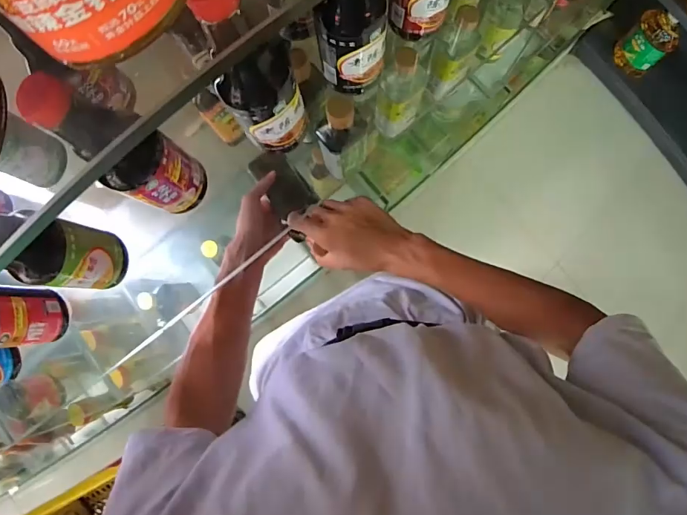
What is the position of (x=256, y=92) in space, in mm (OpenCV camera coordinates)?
(-64, -120, 314)

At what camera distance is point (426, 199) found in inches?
60.06

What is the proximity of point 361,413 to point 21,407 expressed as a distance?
0.700 meters

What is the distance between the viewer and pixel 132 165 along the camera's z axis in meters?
0.302

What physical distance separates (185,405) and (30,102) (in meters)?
0.332

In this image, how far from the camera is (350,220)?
498 mm

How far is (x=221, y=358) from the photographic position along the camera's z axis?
0.486m

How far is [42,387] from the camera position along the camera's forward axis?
0.705 m

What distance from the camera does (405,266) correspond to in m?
0.497

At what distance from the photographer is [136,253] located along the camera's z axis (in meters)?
1.005

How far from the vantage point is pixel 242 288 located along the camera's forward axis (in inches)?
21.63

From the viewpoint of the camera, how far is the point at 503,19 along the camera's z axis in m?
0.610

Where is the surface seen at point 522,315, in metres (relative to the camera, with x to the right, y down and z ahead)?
(0.187, 0.068, 0.455)

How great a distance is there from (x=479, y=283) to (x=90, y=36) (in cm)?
43.1

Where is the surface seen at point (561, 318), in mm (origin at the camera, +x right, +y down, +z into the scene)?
(229, 75, 444)
